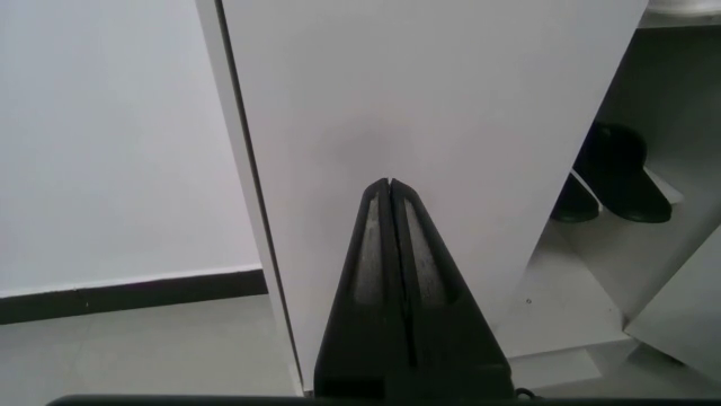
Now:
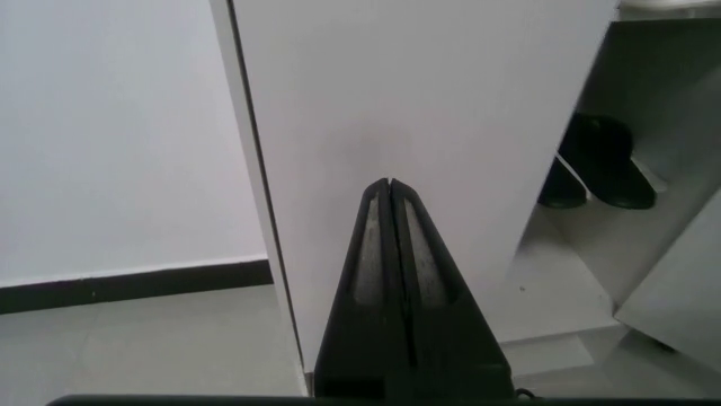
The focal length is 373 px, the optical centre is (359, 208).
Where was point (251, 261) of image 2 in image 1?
[249, 270]
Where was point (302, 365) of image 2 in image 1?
[301, 382]
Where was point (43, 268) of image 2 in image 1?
[34, 279]
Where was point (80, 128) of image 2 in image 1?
[70, 136]
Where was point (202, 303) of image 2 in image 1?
[198, 314]
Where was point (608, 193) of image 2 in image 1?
[621, 206]
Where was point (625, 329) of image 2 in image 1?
[635, 343]
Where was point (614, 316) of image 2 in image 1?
[624, 330]
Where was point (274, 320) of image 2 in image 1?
[272, 332]
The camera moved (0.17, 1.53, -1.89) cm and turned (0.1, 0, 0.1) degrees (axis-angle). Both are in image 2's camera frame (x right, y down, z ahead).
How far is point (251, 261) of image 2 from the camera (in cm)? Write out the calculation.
In image 1: (249, 270)
Lens distortion: small
Corrected for the turn = (249, 270) rotated by (-0.1, 0, -0.1) degrees = (249, 271)
Shift in y = 271 − 261 = 10 px
Pixels from centre = 271 − 208 = 63 px
Depth = (focal length × move down − pixels from centre × move ahead) ÷ shift = (373 × 1.53 − 63 × (-1.89)) ÷ 10 = (570.69 − (-119.07)) ÷ 10 = 689.76 ÷ 10 = 69.0 cm
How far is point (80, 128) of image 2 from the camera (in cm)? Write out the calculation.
In image 1: (70, 136)
Lens distortion: small
Corrected for the turn = (70, 136) rotated by (-0.1, 0, -0.1) degrees = (70, 137)
Shift in x = 70 − 80 = -10 px
Pixels from centre = 70 − 359 = -289 px
Depth = (focal length × move right − pixels from centre × move ahead) ÷ shift = (373 × 0.17 − (-289) × (-1.89)) ÷ (-10) = (63.41 − 546.21) ÷ (-10) = -482.8 ÷ (-10) = 48.3 cm
